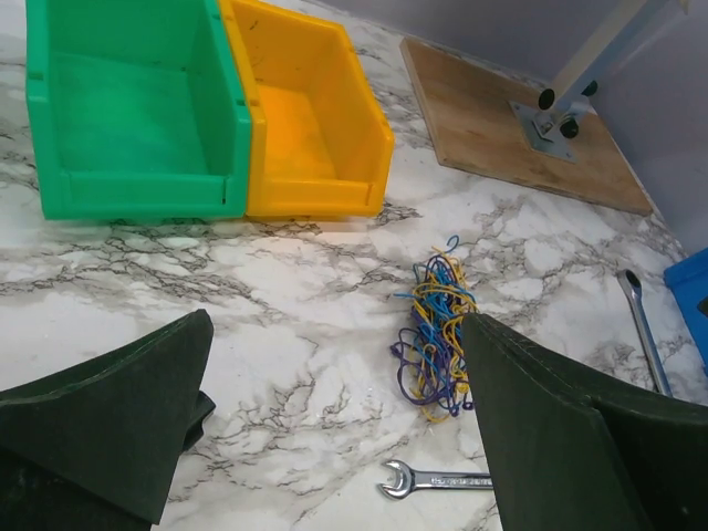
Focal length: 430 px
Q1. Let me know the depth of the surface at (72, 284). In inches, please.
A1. 10.3

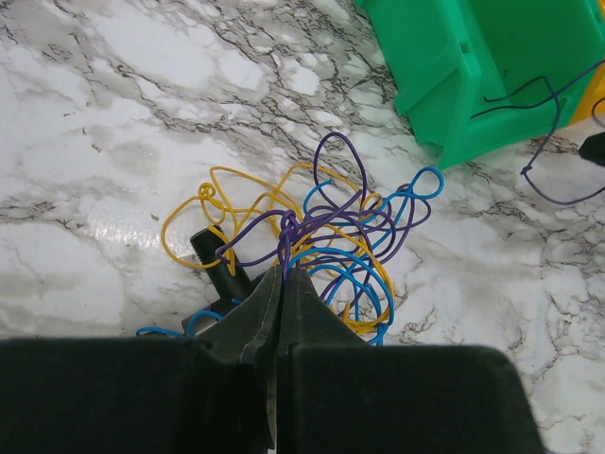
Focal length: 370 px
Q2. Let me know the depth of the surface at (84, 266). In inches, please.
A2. 8.3

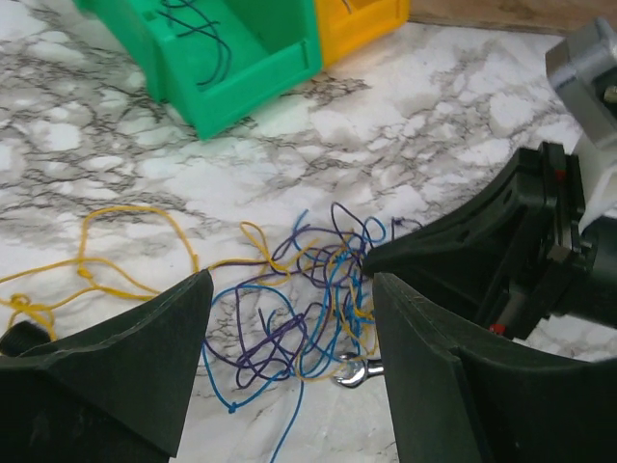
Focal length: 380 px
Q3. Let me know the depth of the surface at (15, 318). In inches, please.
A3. 8.5

